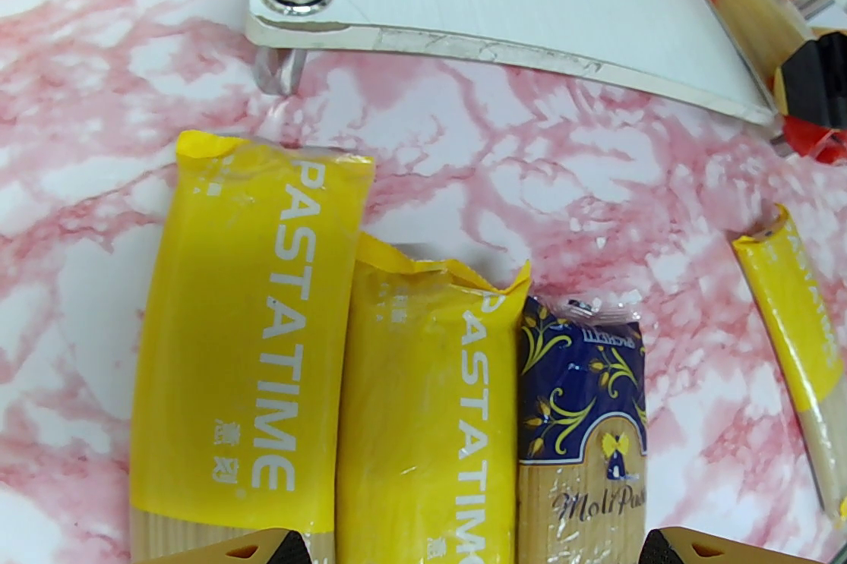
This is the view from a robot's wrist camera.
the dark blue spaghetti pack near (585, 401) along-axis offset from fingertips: 11.3 centimetres
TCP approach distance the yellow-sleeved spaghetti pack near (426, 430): 8.7 centimetres
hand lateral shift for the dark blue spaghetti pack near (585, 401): 6.0 centimetres right
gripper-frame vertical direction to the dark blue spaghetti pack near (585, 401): down
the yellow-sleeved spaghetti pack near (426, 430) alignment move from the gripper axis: 0.8 centimetres left / 4.6 centimetres down
